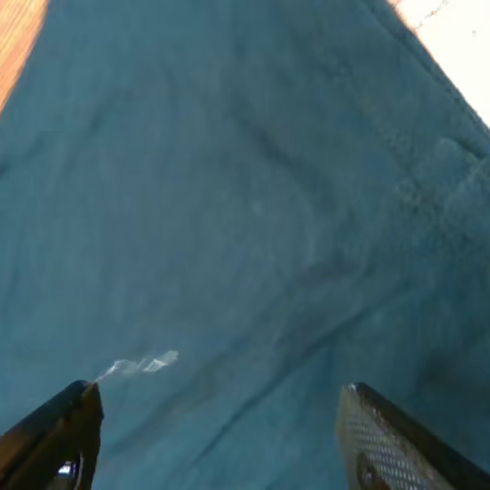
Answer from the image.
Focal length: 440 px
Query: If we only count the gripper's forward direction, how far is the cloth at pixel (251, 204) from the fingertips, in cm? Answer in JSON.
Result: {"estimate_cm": 9.0}
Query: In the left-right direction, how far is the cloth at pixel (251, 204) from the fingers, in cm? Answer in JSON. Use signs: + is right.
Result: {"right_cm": 1.2}
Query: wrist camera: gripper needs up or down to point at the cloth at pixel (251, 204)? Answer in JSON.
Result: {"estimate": "up"}
